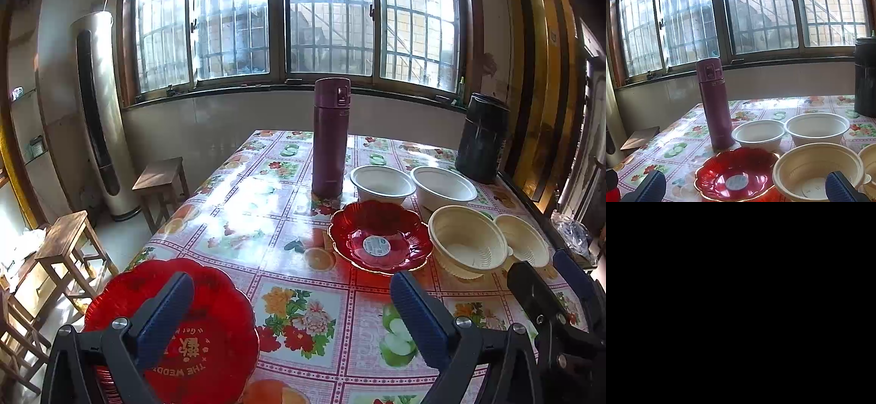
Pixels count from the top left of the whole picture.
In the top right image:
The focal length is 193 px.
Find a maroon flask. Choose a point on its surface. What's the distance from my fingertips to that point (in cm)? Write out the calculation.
Where the fingertips would meet: at (746, 169), depth: about 12.9 cm
Maroon flask: at (714, 104), depth: about 45.3 cm
Forward = object depth - fingertip depth = 45.3 - 12.9 = 32.4 cm
Right of the fingertips: about -7.1 cm
Down from the fingertips: about -6.4 cm
Distance = sqrt(forward^2 + right^2 + down^2) = sqrt(32.4^2 + (-7.1)^2 + (-6.4)^2) = 33.8 cm
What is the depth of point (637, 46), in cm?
184.7
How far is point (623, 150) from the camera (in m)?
1.236
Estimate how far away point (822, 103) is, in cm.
68.6
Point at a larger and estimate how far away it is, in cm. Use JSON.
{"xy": [816, 127], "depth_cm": 46.6}
